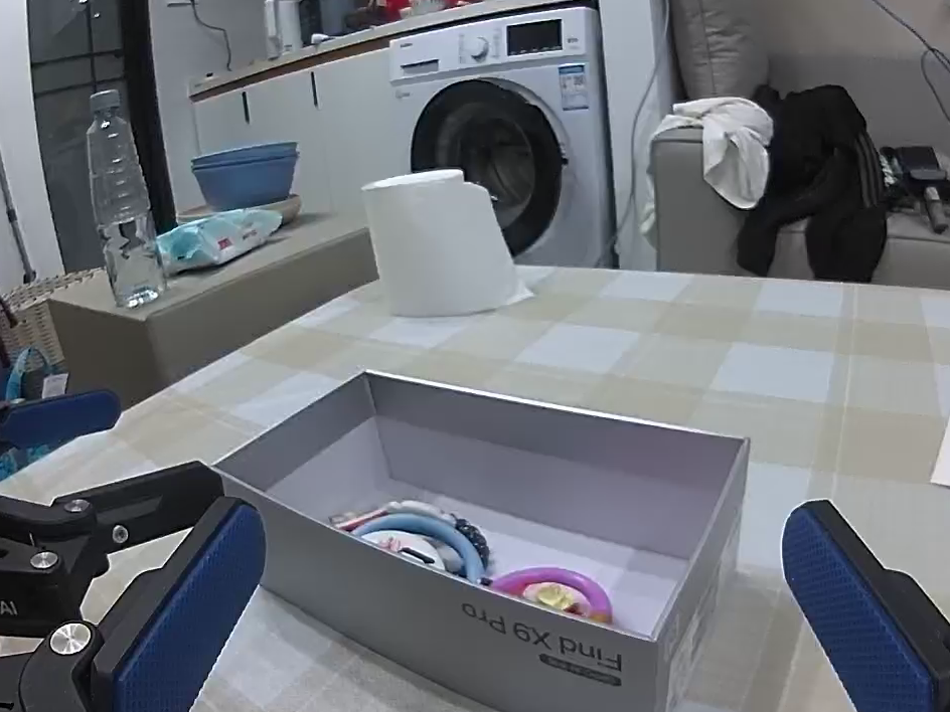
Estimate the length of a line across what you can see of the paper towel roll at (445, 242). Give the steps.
Physical size ≈ 11.6 cm
Edge pixels: (376, 258), (499, 230)
Size in the image = √((499 - 376)² + (258 - 230)²) = 126 px
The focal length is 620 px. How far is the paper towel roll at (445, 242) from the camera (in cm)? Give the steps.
Depth = focal length × physical size / size in the image = 620 × 11.6 / 126 = 57.1 cm
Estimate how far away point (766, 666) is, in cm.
18.0
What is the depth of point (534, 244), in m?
1.54
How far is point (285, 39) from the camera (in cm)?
183.9
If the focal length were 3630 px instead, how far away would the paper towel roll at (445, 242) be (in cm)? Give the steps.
Depth = focal length × physical size / size in the image = 3630 × 11.6 / 126 = 334.2 cm
